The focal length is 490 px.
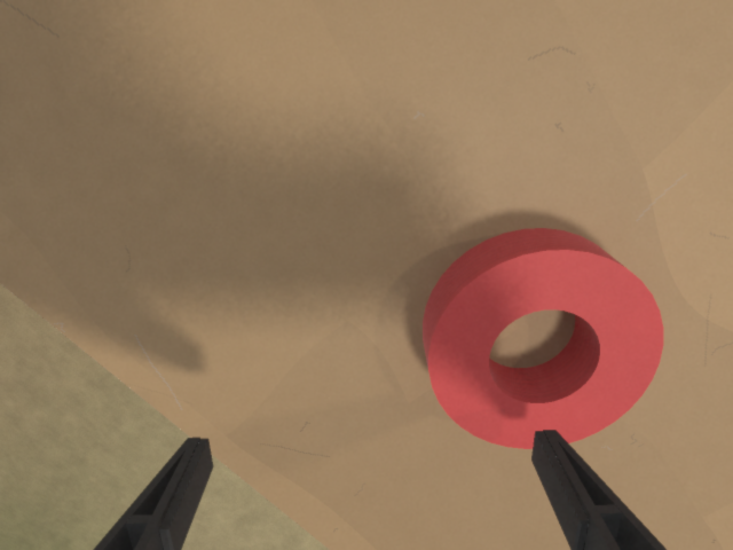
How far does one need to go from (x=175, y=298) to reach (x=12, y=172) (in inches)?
2.28

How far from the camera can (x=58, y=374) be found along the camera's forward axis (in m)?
1.229

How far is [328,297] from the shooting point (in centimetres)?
15.7

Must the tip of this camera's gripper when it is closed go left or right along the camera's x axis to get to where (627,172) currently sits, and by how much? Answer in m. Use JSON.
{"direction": "right", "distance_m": 0.073}

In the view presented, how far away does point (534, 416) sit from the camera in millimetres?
151

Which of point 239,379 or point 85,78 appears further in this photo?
point 239,379

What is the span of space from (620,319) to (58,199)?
0.166m

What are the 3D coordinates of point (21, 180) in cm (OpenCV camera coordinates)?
(-10.1, -2.8, 14.3)

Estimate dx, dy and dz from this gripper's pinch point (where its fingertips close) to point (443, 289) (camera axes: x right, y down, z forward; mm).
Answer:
(21, -45, 7)

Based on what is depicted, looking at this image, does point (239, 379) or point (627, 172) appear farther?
point (239, 379)

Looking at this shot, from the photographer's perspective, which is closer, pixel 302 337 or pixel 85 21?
pixel 85 21

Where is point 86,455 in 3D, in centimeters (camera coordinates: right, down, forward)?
(-76.2, 49.1, 133.2)

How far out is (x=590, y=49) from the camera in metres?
0.128

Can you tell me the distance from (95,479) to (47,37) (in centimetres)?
154.4

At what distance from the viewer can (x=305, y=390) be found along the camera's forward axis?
0.171 meters

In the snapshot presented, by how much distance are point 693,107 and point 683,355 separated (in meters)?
0.081

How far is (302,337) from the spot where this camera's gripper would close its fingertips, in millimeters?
44

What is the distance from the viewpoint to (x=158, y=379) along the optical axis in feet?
0.557

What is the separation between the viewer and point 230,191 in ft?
0.471

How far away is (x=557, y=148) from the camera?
0.138 meters

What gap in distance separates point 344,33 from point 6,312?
1.346 metres

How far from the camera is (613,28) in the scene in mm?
126

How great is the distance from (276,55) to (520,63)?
2.54 inches

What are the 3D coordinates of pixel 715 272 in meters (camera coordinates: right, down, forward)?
(0.108, -0.001, 0.152)
